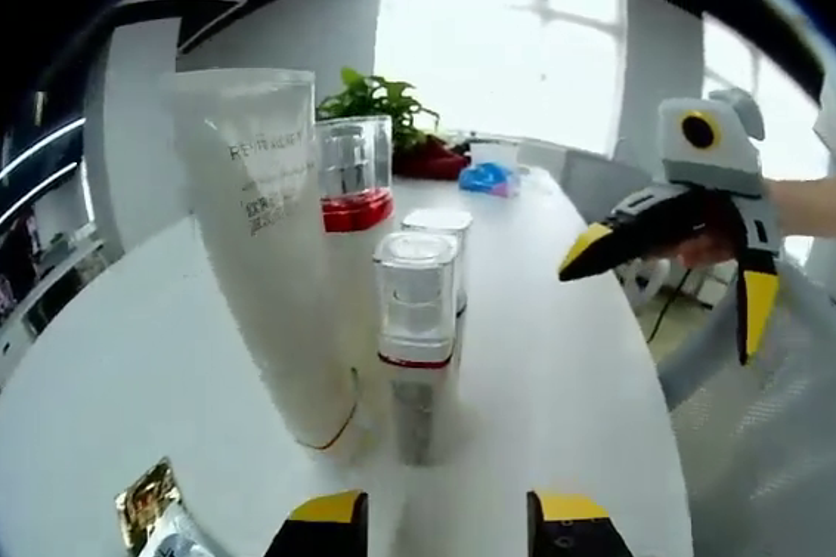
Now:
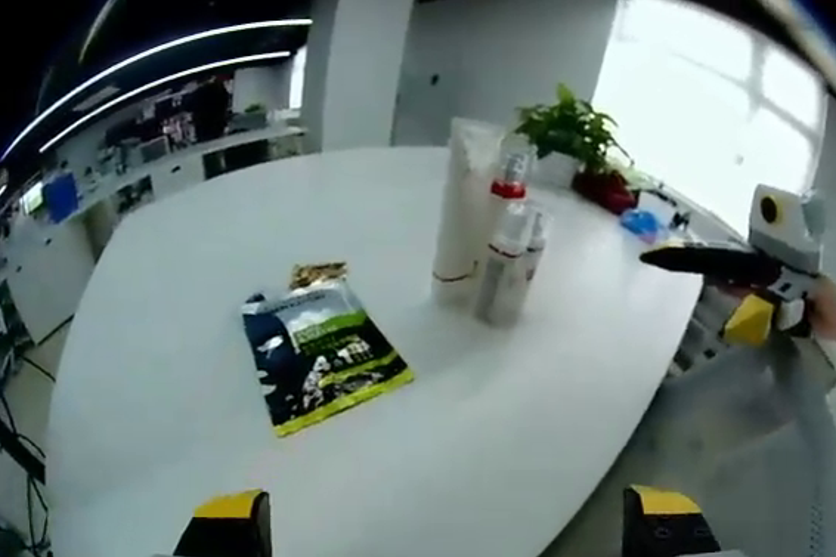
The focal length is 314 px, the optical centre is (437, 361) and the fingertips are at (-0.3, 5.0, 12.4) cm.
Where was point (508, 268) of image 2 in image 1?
[440, 386]
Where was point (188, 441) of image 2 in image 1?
out of view
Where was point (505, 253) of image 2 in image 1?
[423, 363]
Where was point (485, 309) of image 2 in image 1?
[417, 453]
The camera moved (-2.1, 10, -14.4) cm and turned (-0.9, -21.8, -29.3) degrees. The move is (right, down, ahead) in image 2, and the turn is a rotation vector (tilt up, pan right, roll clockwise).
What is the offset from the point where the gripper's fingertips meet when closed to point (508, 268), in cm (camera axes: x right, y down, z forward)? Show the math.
In image 1: (440, 386)
Lens distortion: small
Without the rotation = (440, 386) rotated by (0.9, 21.8, 29.3) degrees = (547, 413)
Parallax in y = 413 − 268 = 145 px
Pixels from centre = 413 − 361 = 52 px
Depth = (focal length × move down − pixels from centre × move ahead) / parallax = (314 × 10 − 52 × (-14.4)) / 145 = (3140 − (-748.8)) / 145 = 3888.8 / 145 = 26.8 cm
Right of the camera ≈ 6.4 cm
Down from the camera ≈ -8.3 cm
From the fingertips = (right, down, depth) − fingertips = (6.4, -8.3, 26.8) − (-0.3, 5.0, 12.4) = (6.7, -13.3, 14.4) cm
Between the fingers? no
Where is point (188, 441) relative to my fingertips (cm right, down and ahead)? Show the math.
In image 1: out of view, so can't triangulate
Estimated depth ≈ 17.6 cm
Right of the camera ≈ -19.0 cm
Down from the camera ≈ 6.1 cm
From the fingertips = (right, down, depth) − fingertips = (-19.0, 6.1, 17.6) − (-0.3, 5.0, 12.4) = (-18.7, 1.1, 5.2) cm
Between the fingers? no
